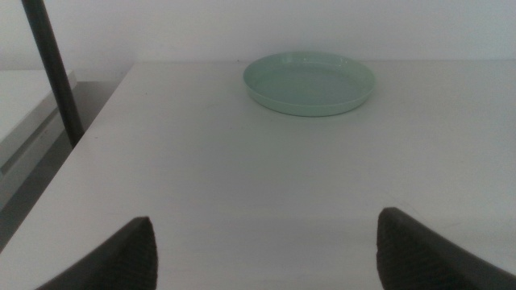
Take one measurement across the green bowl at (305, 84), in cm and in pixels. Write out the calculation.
Real size ≈ 18.0 cm
Edges: (246, 84), (373, 84)
Size in the image = 373 − 246 = 127 px
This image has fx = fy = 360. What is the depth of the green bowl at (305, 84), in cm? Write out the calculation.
Distance from the camera = focal length × real size / size in the image = 360 × 18.0 / 127 = 51.0 cm
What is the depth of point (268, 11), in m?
0.578
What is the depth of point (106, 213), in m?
0.325
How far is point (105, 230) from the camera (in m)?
0.308
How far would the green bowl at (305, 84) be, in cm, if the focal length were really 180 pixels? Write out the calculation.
Distance from the camera = focal length × real size / size in the image = 180 × 18.0 / 127 = 25.5 cm
